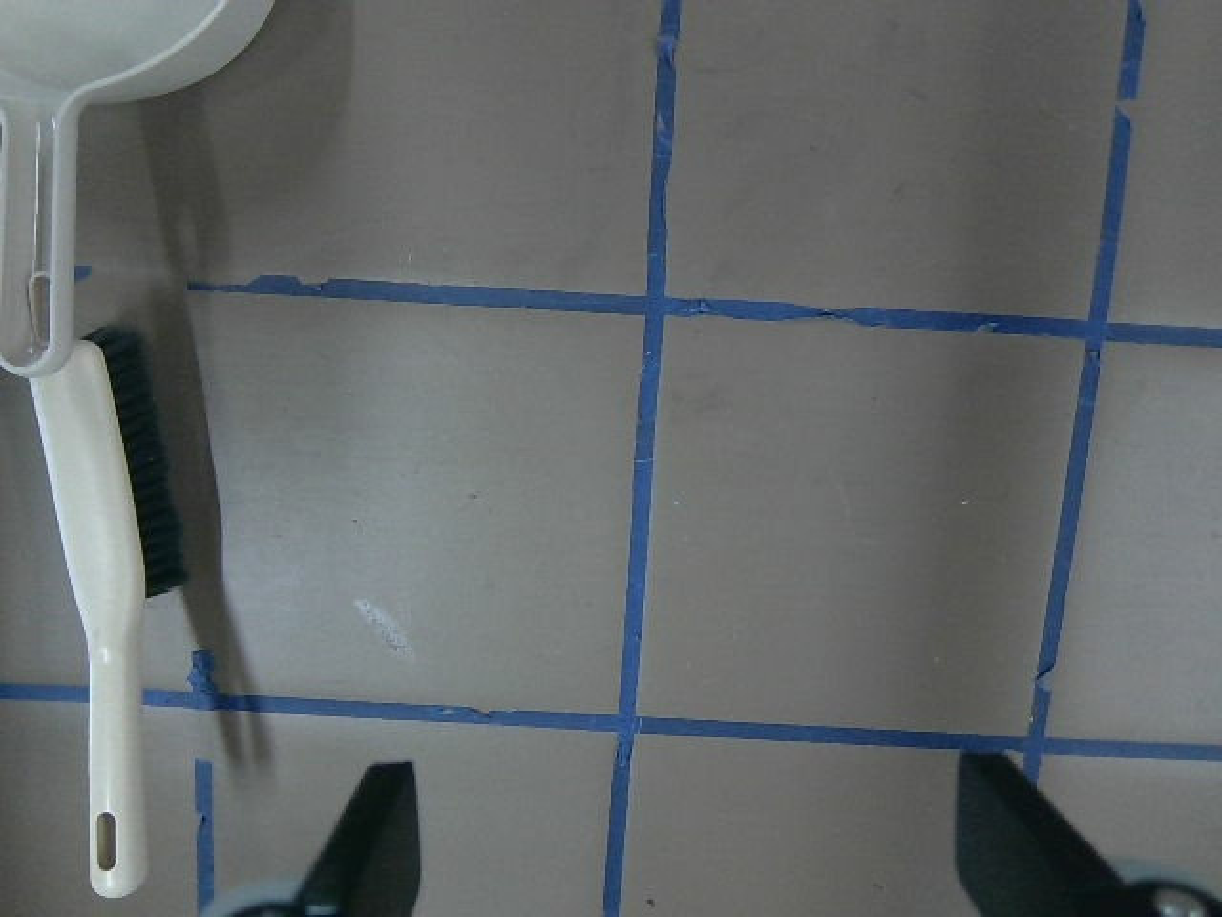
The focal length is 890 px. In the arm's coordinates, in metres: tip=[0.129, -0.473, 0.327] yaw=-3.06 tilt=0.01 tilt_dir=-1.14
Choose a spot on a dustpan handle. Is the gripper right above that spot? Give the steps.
Dustpan handle: at (41, 132)
Where the gripper would land: (640, 502)
Offset right in the picture ≈ -0.269 m
Offset up in the picture ≈ 0.186 m
Picture right, in the arm's axes = (cos(yaw), sin(yaw)) = (cos(-3.06), sin(-3.06)) = (-0.997, -0.082)
Picture up, in the arm's axes = (-sin(yaw), cos(yaw)) = (0.082, -0.997)
Move = offset right * picture right + offset up * picture up = -0.269 * (-0.997, -0.082) + 0.186 * (0.082, -0.997) = (0.283, -0.163) m
New position = tip + move = (0.129, -0.473) + (0.283, -0.163) = (0.412, -0.636) m
Length of the move = sqrt(0.283^2 + (-0.163)^2) = 0.327 m
Lined up (within 0.02 m)? 0.327 >= 0.02, so no
